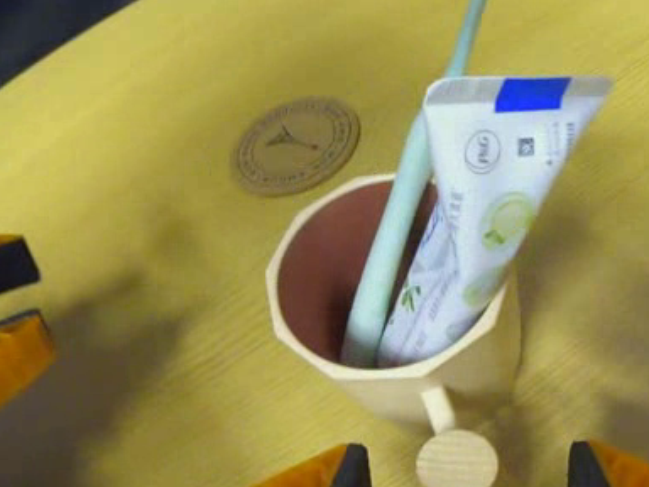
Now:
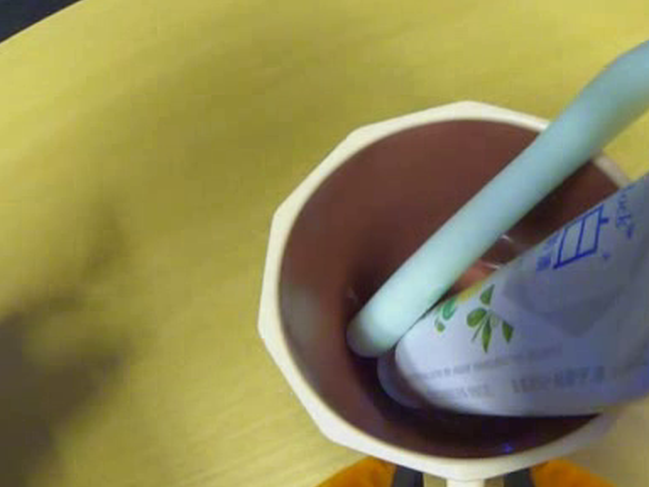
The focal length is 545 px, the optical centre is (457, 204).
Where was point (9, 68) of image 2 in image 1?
[5, 112]
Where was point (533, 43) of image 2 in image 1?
[421, 15]
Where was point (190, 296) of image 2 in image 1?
[153, 236]
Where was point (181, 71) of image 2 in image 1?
[146, 85]
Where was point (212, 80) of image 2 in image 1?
[170, 87]
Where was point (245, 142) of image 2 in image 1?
[195, 124]
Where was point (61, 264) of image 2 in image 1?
[57, 236]
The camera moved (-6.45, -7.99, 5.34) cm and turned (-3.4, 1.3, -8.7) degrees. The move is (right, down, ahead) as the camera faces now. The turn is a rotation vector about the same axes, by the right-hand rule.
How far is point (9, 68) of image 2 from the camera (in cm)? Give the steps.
Match in image 1: (5, 112)
Lens distortion: too large to triangulate
Depth ≈ 44.5 cm
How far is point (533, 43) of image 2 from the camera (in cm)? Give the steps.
Match in image 1: (421, 15)
Lens distortion: too large to triangulate
Depth ≈ 37.2 cm
